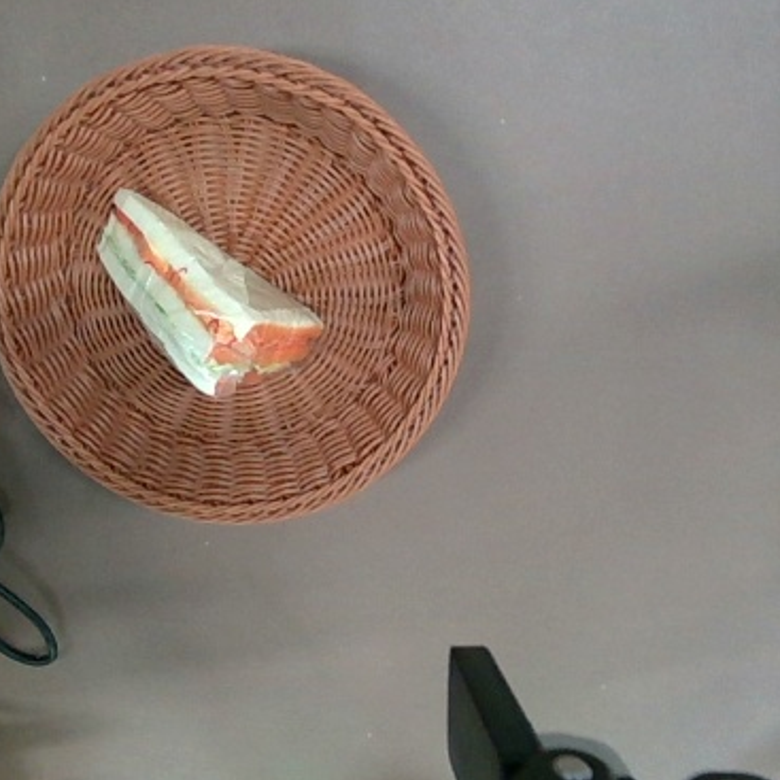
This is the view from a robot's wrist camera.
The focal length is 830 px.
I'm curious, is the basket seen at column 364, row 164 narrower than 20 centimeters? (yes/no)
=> No.
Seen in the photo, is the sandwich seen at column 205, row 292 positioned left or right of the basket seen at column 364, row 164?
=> Left.
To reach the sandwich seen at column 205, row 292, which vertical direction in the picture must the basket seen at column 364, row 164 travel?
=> Down.
